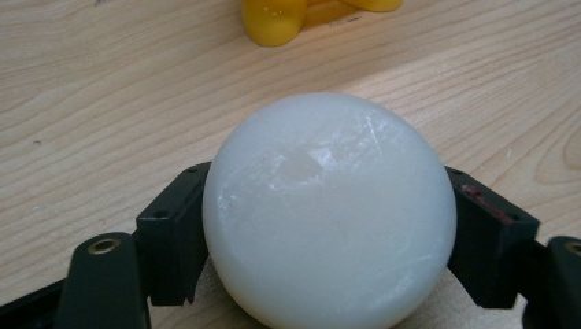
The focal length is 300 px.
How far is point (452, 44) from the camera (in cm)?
14.4
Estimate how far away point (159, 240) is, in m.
0.065
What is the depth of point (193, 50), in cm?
14.4
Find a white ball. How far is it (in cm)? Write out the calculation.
Position in the image: (329, 206)
Endpoints: (203, 211), (454, 211)
Span in the image = 454 - 203 = 251 px
Real span ≈ 5.9 cm
Depth = focal length · real span / span in the image = 300 · 5.9 / 251 = 7.1 cm
